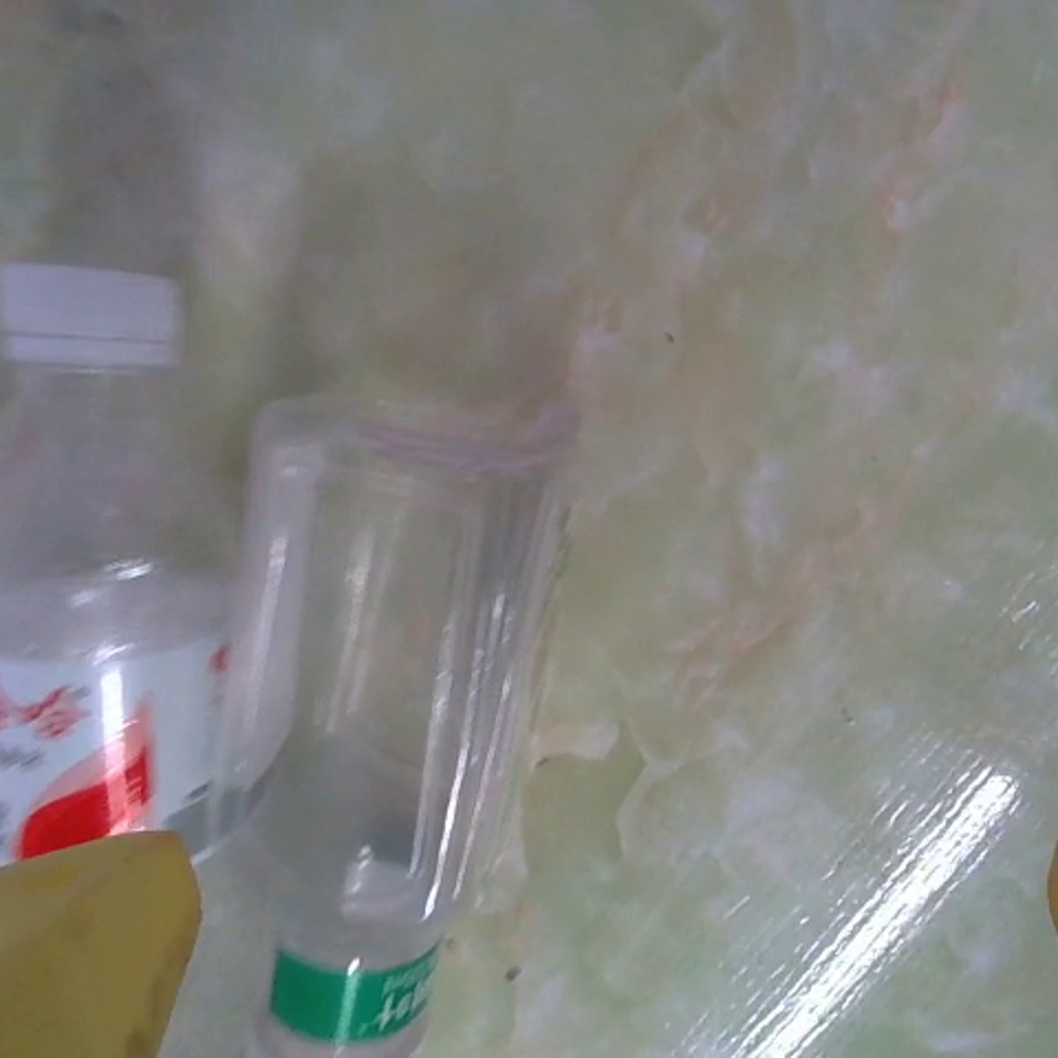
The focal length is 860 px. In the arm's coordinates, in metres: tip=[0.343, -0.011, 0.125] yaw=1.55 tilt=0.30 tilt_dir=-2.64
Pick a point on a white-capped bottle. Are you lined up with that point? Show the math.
White-capped bottle: at (67, 655)
Going straight down, the gripper lands at: (690, 601)
Error right in the image ≈ -0.113 m
Error up in the image ≈ 0.004 m
Image right, in the arm's axes = (cos(yaw), sin(yaw)) = (cos(1.55), sin(1.55)) = (0.021, 1.000)
Image up, in the arm's axes = (-sin(yaw), cos(yaw)) = (-1.000, 0.021)
Move = error right * image right + error up * image up = -0.113 * (0.021, 1.000) + 0.004 * (-1.000, 0.021) = (-0.006, -0.113) m
Goal = tip + move = (0.343, -0.011) + (-0.006, -0.113) = (0.337, -0.124) m
Length of the move = sqrt((-0.006)^2 + (-0.113)^2) = 0.113 m
Lined up (within 0.02 m)? 0.113 >= 0.02, so no
